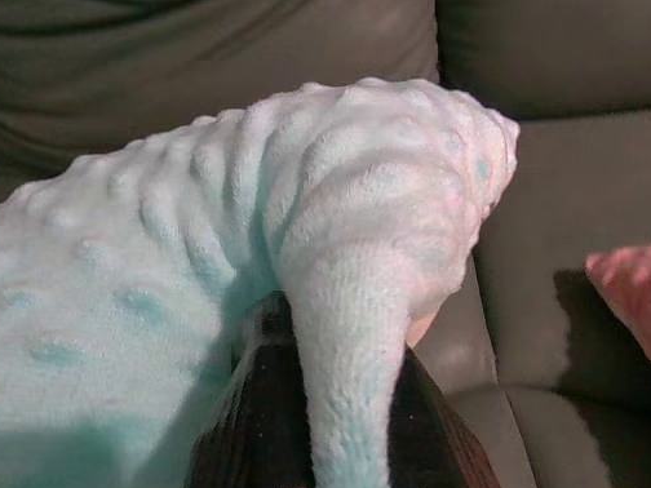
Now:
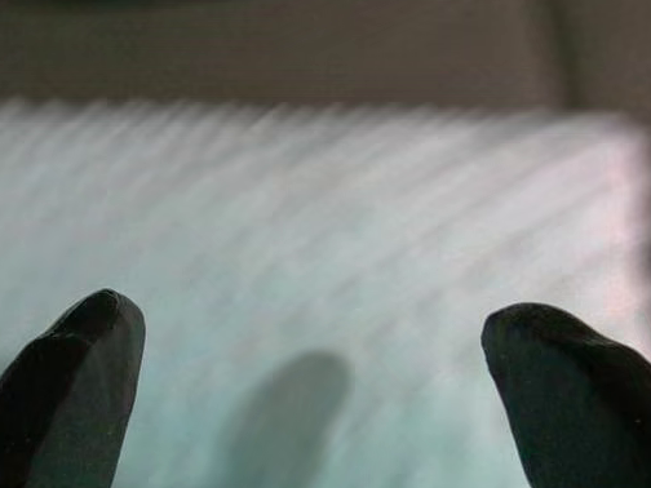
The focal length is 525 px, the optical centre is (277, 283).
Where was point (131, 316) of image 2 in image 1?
on the gripper
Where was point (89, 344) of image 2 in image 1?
on the gripper
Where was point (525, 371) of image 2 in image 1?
on the gripper
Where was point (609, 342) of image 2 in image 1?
on the gripper
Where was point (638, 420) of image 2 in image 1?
on the gripper
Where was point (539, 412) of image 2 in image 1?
on the gripper
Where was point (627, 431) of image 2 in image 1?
on the gripper
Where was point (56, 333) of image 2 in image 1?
on the gripper
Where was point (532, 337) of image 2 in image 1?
on the gripper
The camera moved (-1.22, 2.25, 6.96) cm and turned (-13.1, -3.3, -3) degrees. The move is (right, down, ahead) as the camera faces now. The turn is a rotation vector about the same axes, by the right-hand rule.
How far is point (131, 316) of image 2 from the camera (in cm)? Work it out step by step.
Match in image 1: it moves with the camera, so can't triangulate
Estimated depth ≈ 10.1 cm
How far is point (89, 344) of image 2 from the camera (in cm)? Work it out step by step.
Match in image 1: it moves with the camera, so can't triangulate
Estimated depth ≈ 7.8 cm
